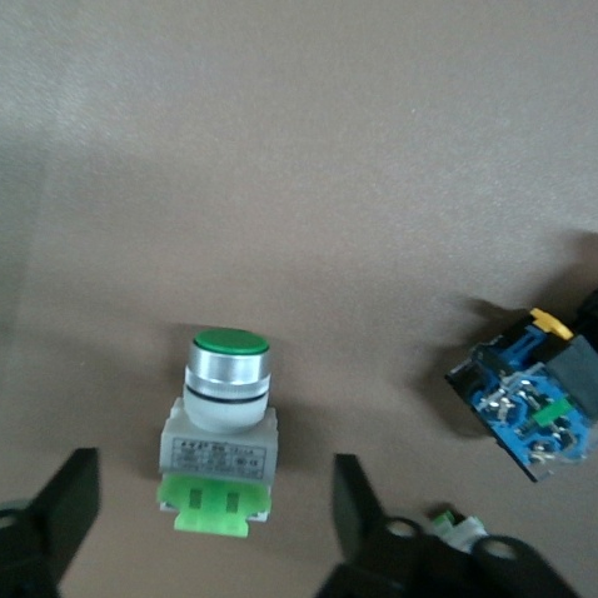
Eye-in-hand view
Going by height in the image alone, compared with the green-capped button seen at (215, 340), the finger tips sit lower.
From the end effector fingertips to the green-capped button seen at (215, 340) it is 2.0 in.
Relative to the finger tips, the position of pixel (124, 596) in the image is lower.
